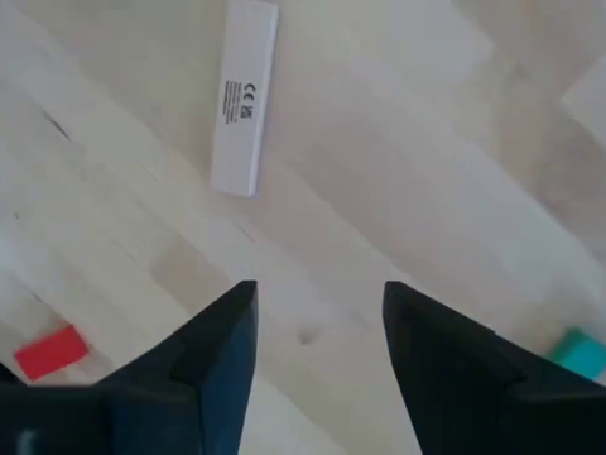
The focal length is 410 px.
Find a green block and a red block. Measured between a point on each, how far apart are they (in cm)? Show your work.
Green block: pixel (580, 353), depth ≈ 27.1 cm
Red block: pixel (59, 349), depth ≈ 35.8 cm
Offset in the image plane ≈ 39.5 cm
Depth offset = 35.8 - 27.1 = 8.7 cm
Distance = √(offset in the image plane² + depth offset²) = √(39.5² + 8.7²) = 40.4 cm
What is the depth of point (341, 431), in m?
0.337
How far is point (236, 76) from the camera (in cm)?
26.6
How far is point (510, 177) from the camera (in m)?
0.261
